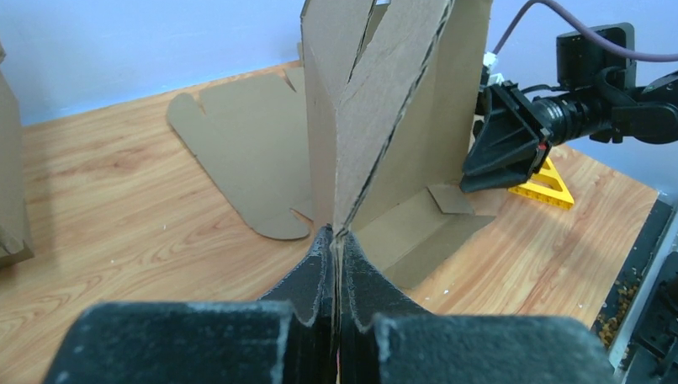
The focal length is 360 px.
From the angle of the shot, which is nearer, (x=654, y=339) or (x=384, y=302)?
(x=384, y=302)

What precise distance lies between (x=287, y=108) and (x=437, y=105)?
320 mm

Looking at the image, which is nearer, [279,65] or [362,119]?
[362,119]

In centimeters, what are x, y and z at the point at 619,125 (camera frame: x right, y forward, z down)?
(29.6, 37.8, -7.1)

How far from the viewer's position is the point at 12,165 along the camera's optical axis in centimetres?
35.7

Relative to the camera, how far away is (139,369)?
30 mm

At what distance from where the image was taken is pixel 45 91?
0.534 meters

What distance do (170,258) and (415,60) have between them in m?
0.373

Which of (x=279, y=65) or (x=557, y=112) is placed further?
(x=279, y=65)

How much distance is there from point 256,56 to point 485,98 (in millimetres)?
506

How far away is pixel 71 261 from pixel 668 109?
2.020 ft

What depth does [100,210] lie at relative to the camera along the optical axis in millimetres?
432

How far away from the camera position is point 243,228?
0.443 m

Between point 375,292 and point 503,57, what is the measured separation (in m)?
0.828

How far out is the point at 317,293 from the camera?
0.271 ft

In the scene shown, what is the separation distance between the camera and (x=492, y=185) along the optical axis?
409 mm

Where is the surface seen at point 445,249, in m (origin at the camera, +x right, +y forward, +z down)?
(0.135, 0.461, 0.073)

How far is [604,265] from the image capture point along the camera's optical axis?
1.570ft

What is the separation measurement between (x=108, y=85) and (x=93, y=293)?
0.382 m

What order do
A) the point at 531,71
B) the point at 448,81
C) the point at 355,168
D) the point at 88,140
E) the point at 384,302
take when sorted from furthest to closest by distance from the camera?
1. the point at 531,71
2. the point at 88,140
3. the point at 448,81
4. the point at 355,168
5. the point at 384,302

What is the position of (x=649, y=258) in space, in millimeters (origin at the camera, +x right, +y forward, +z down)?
(439, 505, 93)

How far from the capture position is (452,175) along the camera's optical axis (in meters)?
0.518

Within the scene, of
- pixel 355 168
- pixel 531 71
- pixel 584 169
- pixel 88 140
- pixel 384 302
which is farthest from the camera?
pixel 531 71
